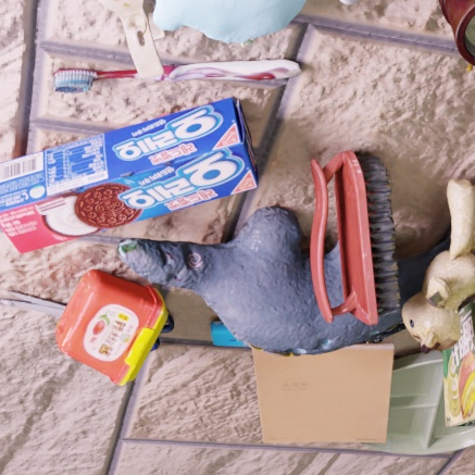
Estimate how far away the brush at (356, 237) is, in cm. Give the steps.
Opposite edges: (352, 150), (365, 324)
Physical size parallel to the image plane ≈ 14.9 cm
Size in pixels = sqrt((365 - 352)^2 + (324 - 150)^2) = 174 px
Focal length ≈ 1000 px
Distance from the camera = focal length * physical size / size in pixels = 1000 * 14.9 / 174 = 85.6 cm
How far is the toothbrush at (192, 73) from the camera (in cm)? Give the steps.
Opposite edges: (53, 81), (302, 70)
Physical size parallel to the image plane ≈ 18.7 cm
Size in pixels = sqrt((302 - 53)^2 + (81 - 70)^2) = 249 px
Distance from the camera = focal length * physical size / size in pixels = 1000 * 18.7 / 249 = 75.1 cm
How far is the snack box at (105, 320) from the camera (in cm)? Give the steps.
Opposite edges: (134, 281), (88, 366)
Physical size parallel to the image plane ≈ 9.1 cm
Size in pixels = sqrt((134 - 88)^2 + (366 - 281)^2) = 97 px
Distance from the camera = focal length * physical size / size in pixels = 1000 * 9.1 / 97 = 93.8 cm
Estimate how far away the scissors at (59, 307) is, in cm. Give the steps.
Opposite edges: (1, 298), (174, 326)
Physical size parallel to the image plane ≈ 17.4 cm
Size in pixels = sqrt((174 - 1)^2 + (326 - 298)^2) = 175 px
Distance from the camera = focal length * physical size / size in pixels = 1000 * 17.4 / 175 = 99.4 cm
